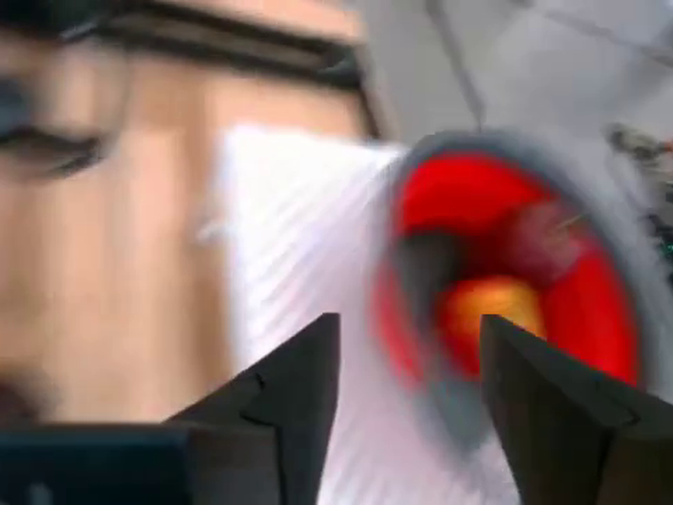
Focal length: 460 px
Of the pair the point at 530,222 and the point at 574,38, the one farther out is the point at 574,38.
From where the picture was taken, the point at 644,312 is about 27.8 centimeters away.
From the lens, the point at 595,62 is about 324.9 centimeters away.
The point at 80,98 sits 43.5 centimeters from the camera.
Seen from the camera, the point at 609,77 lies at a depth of 323.1 centimeters.
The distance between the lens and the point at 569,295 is 30.5 centimeters.
